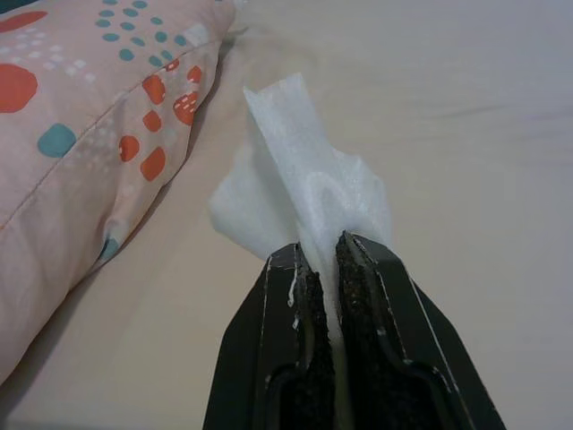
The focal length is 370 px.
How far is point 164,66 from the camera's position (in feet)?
1.28

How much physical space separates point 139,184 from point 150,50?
0.15 meters

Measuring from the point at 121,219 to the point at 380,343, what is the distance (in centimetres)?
33.7

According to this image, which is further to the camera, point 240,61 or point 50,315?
point 240,61

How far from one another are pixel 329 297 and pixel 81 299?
12.00 inches

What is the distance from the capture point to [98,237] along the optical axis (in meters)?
0.33

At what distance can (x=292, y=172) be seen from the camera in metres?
0.10

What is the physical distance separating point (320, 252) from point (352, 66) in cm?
43.4

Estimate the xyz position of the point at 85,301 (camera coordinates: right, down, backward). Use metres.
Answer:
(-0.176, 0.074, -0.314)

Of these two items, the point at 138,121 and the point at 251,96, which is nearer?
the point at 251,96

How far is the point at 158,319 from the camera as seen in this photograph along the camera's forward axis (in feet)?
0.93

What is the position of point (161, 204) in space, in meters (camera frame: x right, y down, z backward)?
(-0.131, -0.011, -0.374)

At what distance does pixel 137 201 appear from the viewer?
1.177ft

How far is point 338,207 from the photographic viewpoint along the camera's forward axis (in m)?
0.10

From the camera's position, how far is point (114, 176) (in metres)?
0.34

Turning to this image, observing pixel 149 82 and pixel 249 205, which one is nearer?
pixel 249 205

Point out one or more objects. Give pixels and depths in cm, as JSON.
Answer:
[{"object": "crumpled white tissue", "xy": [300, 179], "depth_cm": 10.4}, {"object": "peach pillow", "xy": [81, 124], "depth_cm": 31.2}]

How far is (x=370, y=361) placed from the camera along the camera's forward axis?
0.212 feet
